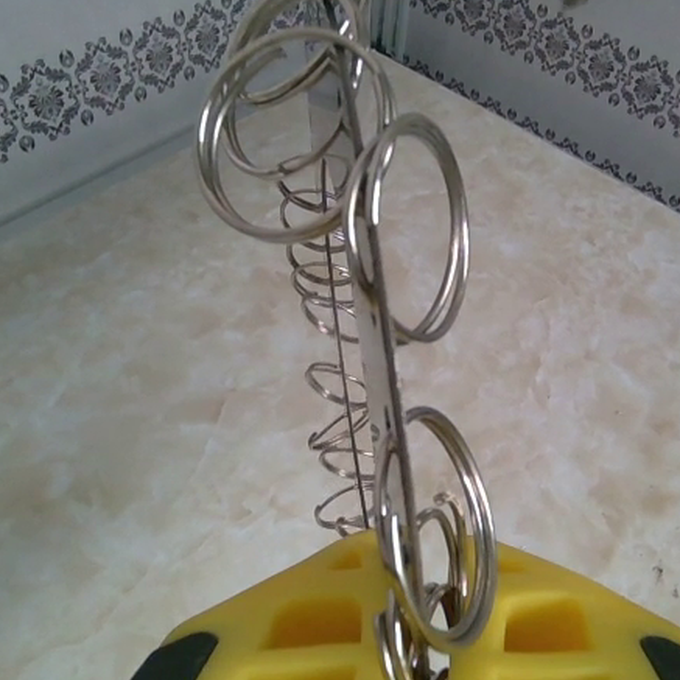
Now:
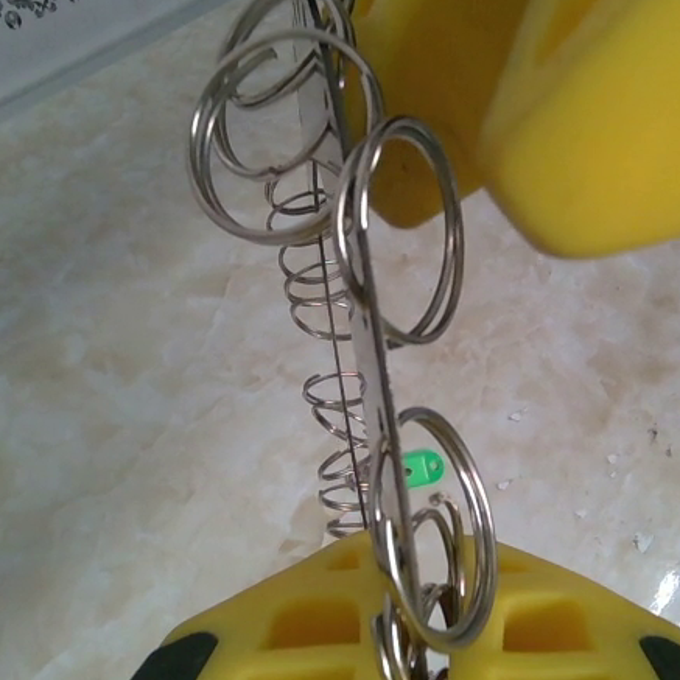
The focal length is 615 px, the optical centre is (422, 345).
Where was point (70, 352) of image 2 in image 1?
[55, 482]
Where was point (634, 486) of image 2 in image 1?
hidden
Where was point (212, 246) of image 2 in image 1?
[208, 368]
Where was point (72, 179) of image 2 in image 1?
[71, 298]
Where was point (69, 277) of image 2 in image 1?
[60, 401]
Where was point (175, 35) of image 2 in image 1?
[182, 153]
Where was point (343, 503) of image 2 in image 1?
hidden
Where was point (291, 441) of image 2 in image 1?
hidden
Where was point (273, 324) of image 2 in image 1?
[266, 452]
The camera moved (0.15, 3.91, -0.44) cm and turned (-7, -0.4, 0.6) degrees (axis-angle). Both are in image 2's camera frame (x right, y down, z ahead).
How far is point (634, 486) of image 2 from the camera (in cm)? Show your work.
Same point in image 1: hidden, so can't triangulate
Depth ≈ 41.9 cm
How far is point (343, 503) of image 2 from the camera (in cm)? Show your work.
Same point in image 1: hidden, so can't triangulate
Depth ≈ 38.9 cm
